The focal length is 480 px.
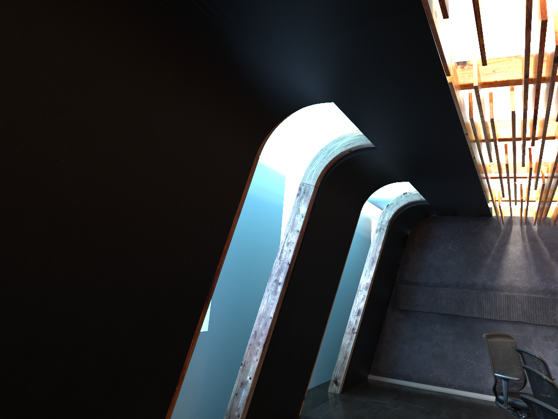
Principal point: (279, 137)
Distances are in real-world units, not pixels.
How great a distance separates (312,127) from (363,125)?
6.42ft

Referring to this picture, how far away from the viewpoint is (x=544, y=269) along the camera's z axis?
8217 mm

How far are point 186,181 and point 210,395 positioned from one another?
10.6 ft

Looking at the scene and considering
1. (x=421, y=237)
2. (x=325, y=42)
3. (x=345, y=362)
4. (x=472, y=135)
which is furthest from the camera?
(x=421, y=237)

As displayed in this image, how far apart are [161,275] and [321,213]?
2485 millimetres

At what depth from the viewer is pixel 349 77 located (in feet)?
10.7

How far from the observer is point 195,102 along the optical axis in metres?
3.12

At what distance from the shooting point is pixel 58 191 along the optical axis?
7.86 ft

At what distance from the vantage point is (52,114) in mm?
2281

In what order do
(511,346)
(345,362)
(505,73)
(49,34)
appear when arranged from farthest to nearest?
(345,362) → (511,346) → (505,73) → (49,34)

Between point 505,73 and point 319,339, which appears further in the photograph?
point 319,339

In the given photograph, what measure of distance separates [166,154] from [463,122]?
7.17ft

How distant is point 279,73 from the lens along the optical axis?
3.29 m

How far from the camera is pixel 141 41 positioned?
8.44 feet

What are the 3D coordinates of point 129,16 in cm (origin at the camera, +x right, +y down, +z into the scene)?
(-76, -62, 243)

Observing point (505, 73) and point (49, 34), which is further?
point (505, 73)

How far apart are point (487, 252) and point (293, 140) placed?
4.51 metres

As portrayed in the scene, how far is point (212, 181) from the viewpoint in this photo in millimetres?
3481

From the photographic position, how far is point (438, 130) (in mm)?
4194

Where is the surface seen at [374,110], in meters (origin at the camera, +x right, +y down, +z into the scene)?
(0.77, -0.22, 3.85)

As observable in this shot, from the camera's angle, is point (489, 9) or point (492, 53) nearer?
point (489, 9)

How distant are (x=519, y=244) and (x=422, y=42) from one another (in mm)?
7145

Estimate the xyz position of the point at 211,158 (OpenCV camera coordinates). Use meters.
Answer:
(-0.48, 0.15, 3.42)
